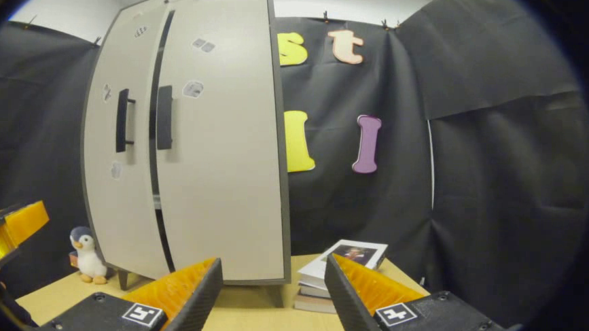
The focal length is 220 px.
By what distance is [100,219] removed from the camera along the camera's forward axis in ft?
1.165

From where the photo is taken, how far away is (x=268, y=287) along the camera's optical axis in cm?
53.7

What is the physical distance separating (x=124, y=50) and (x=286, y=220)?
61.1 cm

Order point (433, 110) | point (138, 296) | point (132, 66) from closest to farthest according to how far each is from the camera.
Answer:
point (138, 296), point (132, 66), point (433, 110)

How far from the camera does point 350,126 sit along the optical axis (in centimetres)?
92.5

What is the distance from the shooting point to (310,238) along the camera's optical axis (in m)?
0.941

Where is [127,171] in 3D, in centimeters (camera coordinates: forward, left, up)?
(35.3, 34.3, -1.0)

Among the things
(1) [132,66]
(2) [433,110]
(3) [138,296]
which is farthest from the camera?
(2) [433,110]

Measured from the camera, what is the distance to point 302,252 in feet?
3.096

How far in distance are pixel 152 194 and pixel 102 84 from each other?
36.0 centimetres

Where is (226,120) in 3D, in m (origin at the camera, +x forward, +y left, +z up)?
(0.383, 0.125, 0.096)

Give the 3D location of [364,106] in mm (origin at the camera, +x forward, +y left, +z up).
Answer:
(930, -325, 306)

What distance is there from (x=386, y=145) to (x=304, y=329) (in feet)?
2.880

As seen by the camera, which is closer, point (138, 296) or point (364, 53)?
point (138, 296)

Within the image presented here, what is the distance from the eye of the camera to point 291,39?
0.926 meters

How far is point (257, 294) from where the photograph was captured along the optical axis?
0.501m

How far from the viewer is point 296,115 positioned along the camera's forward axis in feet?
2.945

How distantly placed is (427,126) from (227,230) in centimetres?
105.0

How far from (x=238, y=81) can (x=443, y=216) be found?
1.088m

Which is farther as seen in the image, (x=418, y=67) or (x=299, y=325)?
(x=418, y=67)

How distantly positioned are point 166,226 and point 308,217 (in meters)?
0.666

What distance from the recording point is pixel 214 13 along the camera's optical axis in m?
0.371

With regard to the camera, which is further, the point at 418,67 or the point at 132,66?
the point at 418,67
